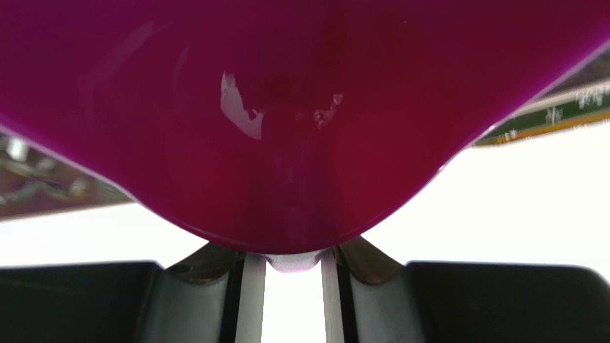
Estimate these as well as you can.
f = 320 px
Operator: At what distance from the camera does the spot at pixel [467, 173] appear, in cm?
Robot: 53.6 centimetres
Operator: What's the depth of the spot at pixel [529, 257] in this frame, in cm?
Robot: 48.4 centimetres
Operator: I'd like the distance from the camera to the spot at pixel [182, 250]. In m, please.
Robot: 0.581 metres
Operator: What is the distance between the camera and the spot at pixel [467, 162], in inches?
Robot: 21.0 inches
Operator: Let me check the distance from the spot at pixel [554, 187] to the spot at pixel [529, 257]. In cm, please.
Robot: 11.1 centimetres
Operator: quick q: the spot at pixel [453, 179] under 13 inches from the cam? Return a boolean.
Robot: false
